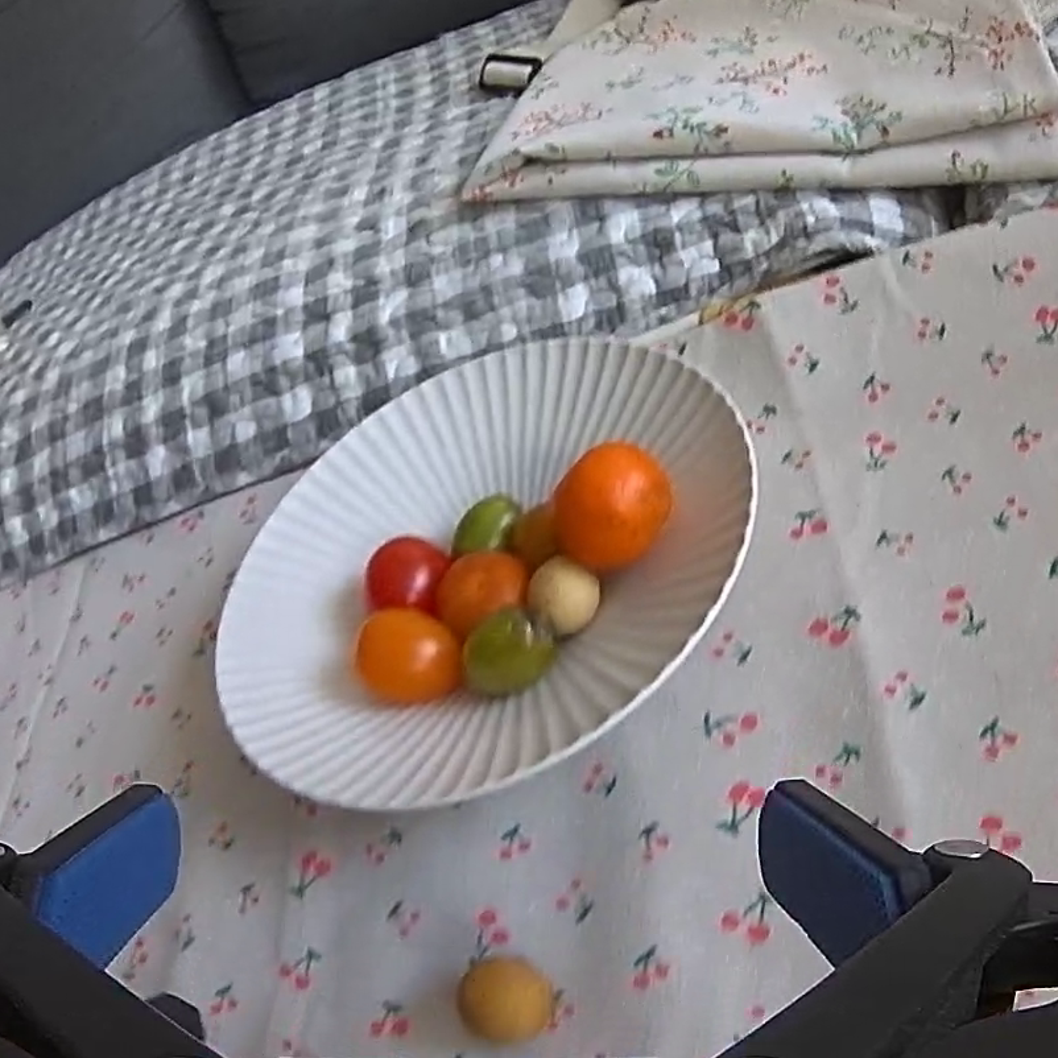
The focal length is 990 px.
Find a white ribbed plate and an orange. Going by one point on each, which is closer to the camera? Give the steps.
White ribbed plate: pixel (503, 424), depth ≈ 41.3 cm
Orange: pixel (612, 500), depth ≈ 31.8 cm
Depths: 31.8 < 41.3
Closer: orange
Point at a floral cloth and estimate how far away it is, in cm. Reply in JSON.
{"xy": [868, 54], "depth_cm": 43.6}
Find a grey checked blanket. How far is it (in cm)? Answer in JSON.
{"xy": [275, 280], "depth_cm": 54.4}
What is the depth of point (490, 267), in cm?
47.2
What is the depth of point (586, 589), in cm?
33.2
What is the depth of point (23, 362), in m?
0.663
